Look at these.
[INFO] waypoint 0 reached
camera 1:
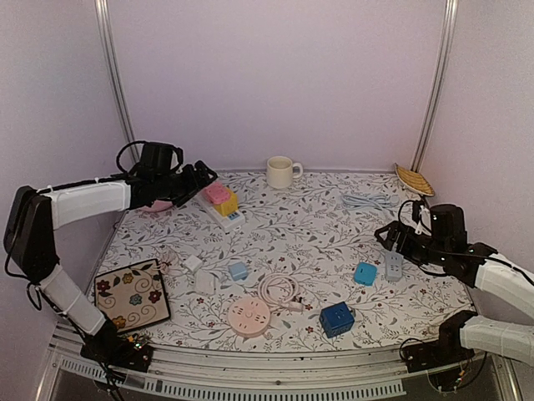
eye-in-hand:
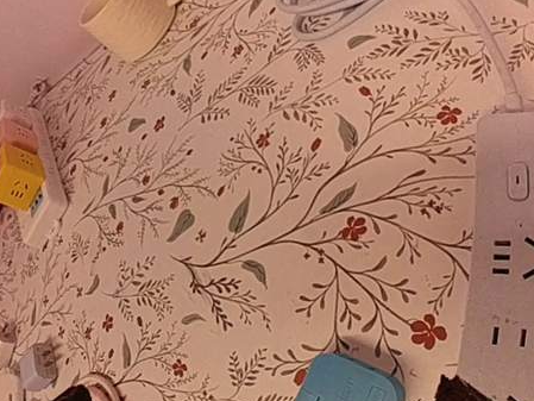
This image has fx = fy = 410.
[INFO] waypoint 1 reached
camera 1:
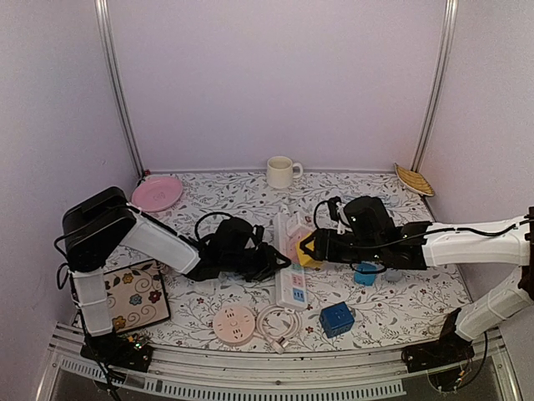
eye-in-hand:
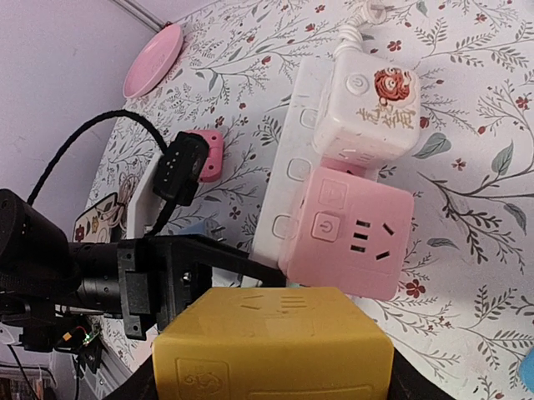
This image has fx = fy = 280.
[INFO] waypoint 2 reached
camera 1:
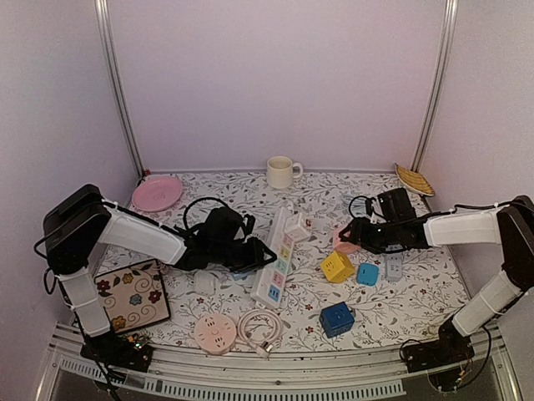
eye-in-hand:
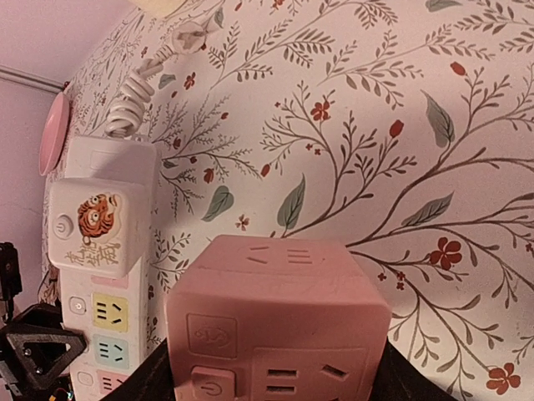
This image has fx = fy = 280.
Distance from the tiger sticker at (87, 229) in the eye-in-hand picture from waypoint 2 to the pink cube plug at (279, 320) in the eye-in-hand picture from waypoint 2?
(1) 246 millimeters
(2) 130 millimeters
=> 2
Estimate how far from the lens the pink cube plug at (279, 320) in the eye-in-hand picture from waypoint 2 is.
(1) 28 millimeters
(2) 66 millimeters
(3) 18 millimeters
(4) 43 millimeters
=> 2
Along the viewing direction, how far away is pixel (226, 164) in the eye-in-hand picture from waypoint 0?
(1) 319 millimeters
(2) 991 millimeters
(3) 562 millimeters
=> 1
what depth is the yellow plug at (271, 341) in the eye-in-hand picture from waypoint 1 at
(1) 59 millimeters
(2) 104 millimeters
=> 1
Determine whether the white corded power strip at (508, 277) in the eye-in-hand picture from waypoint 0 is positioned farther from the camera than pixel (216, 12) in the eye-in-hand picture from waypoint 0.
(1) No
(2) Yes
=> 1
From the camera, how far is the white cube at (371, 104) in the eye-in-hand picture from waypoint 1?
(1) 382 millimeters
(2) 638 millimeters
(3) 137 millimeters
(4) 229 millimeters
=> 3
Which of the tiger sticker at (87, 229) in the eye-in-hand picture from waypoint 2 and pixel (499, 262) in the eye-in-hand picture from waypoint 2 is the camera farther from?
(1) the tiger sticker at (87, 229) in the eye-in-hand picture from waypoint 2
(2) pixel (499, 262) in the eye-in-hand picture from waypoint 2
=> 1
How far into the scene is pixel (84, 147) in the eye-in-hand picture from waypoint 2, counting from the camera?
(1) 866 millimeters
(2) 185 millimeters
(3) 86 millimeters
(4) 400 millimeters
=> 2
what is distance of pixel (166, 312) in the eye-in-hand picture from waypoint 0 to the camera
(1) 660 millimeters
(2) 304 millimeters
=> 2
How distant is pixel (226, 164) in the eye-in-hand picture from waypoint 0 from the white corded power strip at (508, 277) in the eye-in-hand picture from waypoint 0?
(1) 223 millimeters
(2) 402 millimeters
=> 1
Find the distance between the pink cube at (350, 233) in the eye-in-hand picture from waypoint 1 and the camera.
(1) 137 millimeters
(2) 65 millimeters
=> 1
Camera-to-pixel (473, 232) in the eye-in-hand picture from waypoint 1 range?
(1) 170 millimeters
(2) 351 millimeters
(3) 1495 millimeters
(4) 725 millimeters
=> 1
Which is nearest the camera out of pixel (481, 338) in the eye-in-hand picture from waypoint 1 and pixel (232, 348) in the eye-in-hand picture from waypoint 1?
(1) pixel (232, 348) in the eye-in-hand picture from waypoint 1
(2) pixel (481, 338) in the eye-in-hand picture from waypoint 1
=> 1
